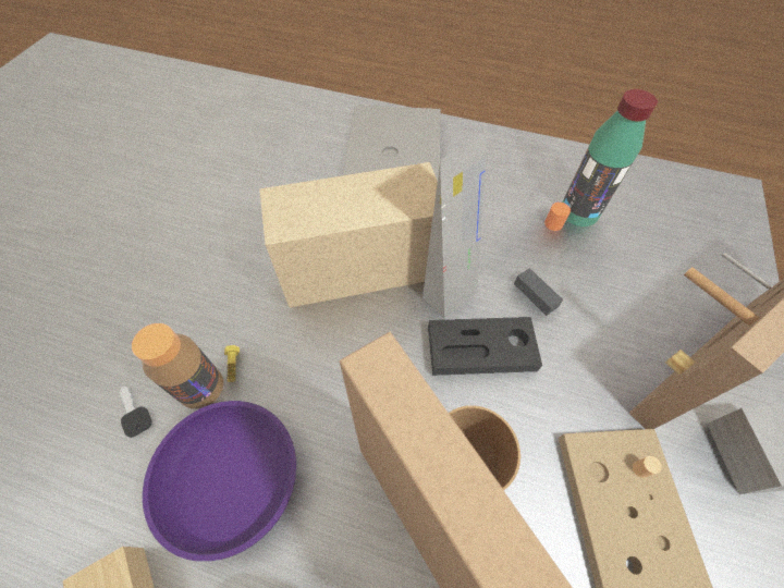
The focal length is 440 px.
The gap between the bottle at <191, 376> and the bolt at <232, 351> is 0.5 cm.
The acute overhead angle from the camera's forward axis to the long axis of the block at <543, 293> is 36 degrees.
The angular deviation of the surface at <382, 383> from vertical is 90 degrees.
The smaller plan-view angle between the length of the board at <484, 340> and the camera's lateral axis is 2 degrees.
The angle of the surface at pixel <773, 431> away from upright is 90 degrees.
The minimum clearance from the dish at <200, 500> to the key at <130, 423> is 3.6 cm.
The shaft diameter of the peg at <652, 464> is 1.3 cm.
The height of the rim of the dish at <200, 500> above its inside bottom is 2.1 cm.
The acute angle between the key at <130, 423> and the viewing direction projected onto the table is 35 degrees.
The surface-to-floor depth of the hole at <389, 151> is 0.4 cm.
